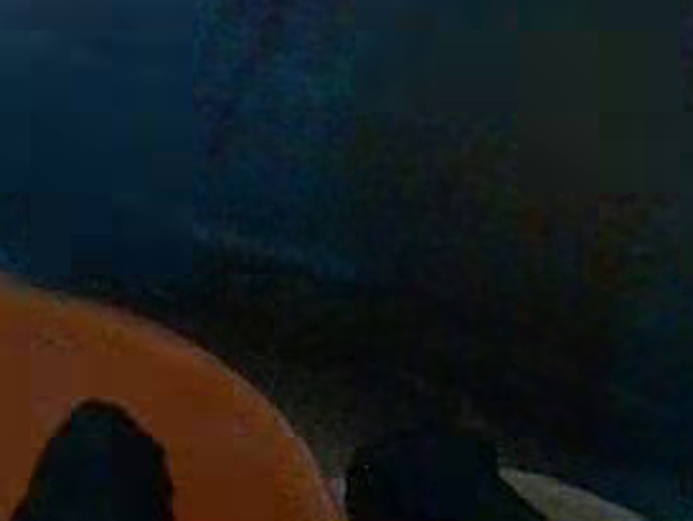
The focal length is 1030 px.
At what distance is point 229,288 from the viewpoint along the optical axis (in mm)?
284

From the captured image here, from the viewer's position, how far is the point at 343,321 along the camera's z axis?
283mm

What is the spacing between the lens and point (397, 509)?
85mm

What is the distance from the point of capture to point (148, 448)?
0.09 m

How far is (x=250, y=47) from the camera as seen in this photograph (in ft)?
0.83

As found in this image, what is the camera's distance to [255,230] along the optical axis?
0.28 metres

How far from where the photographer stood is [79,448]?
86mm

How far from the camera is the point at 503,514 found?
7.9 cm

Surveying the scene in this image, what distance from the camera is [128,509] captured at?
0.08 meters
